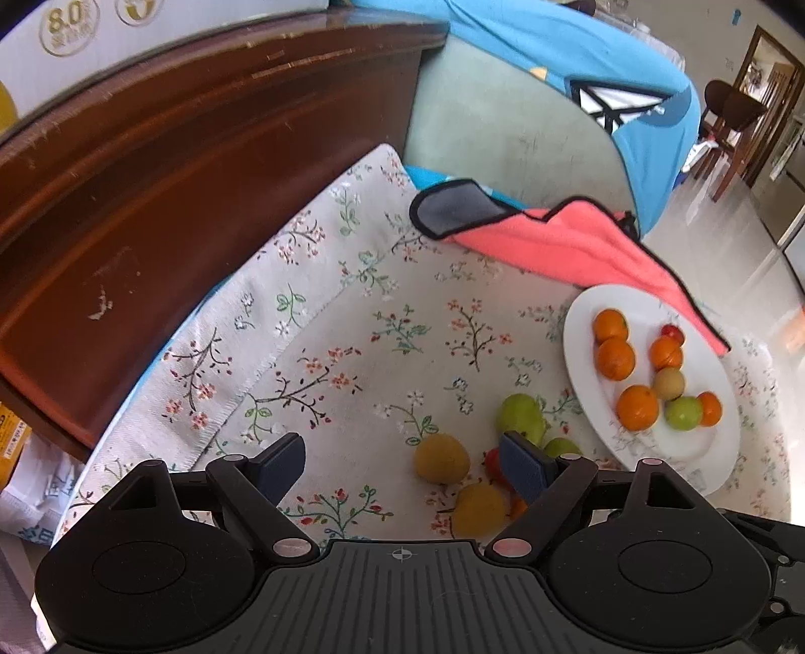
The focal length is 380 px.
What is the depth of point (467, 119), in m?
0.37
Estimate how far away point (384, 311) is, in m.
0.27
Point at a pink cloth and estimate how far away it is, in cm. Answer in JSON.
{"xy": [574, 244], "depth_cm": 31.1}
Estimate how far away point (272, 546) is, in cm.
6.0
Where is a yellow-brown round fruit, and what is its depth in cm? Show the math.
Location: (440, 457)
Edge pixels: (414, 458), (469, 458)
Size in pixels = 469 − 414 = 55 px
Physical size ≈ 3.0 cm
Distance = focal length × physical size ÷ size in pixels = 380 × 3.0 ÷ 55 = 20.7 cm
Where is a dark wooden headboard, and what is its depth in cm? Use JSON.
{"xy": [138, 191], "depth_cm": 13.3}
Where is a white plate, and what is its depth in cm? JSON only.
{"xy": [703, 455], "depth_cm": 22.4}
